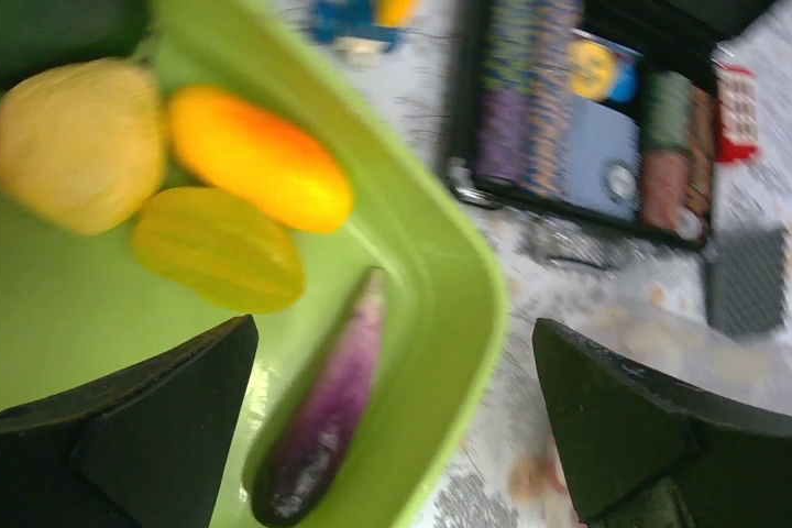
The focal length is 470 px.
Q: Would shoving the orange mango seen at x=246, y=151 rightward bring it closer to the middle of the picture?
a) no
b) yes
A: b
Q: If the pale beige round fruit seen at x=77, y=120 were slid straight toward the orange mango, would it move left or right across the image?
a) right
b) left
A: a
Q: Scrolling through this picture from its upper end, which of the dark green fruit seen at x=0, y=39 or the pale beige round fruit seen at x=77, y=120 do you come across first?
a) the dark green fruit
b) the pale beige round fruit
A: a
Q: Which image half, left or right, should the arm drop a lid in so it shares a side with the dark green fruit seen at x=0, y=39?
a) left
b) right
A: a
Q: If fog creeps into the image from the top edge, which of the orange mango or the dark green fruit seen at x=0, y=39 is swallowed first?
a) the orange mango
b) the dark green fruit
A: b
